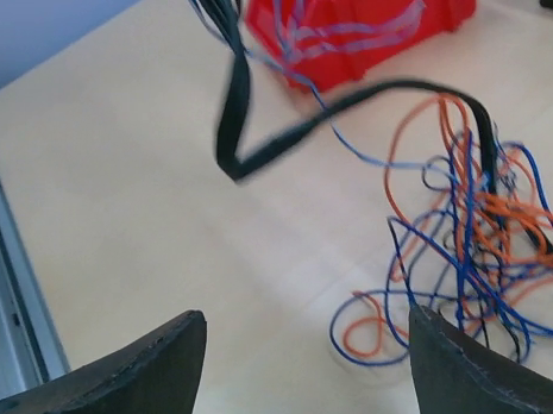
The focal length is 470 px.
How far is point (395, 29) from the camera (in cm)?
36.2
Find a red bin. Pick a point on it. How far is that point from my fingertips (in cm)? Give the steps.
Where the fingertips would meet: pixel (306, 318), depth ~ 14.9 cm
Red bin: pixel (350, 19), depth ~ 33.4 cm
Ahead = object depth - fingertip depth = 33.4 - 14.9 = 18.5 cm
Right of the fingertips ~ 2.5 cm
Down from the fingertips ~ -19.0 cm
Distance = sqrt(ahead**2 + right**2 + down**2) = sqrt(18.5**2 + 2.5**2 + (-19.0)**2) = 26.6 cm
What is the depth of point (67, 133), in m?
0.458
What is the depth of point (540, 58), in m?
0.339
